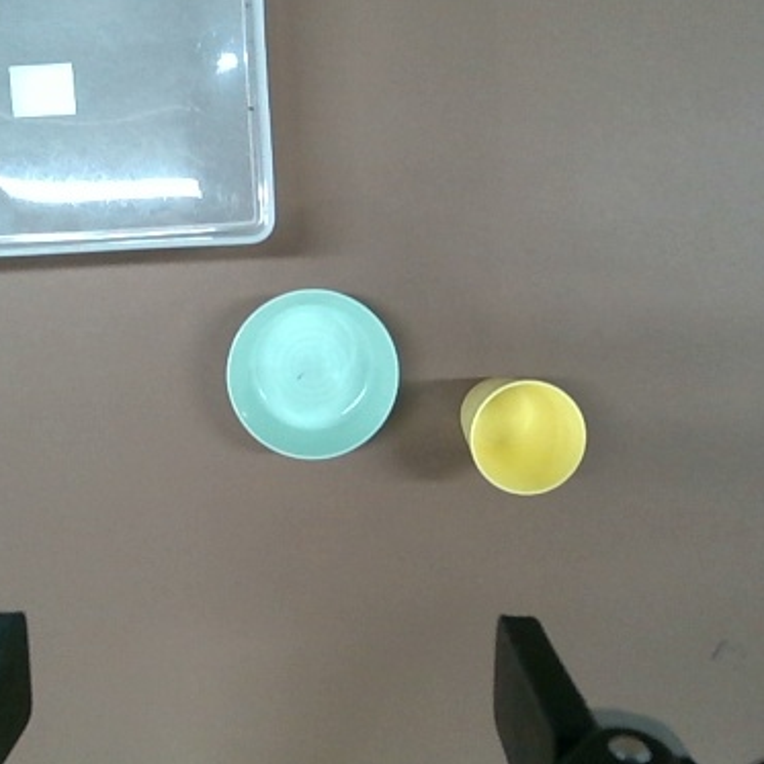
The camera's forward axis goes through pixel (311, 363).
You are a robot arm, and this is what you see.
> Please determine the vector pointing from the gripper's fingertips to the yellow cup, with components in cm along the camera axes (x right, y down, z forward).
(16.6, -1.3, 41.4)
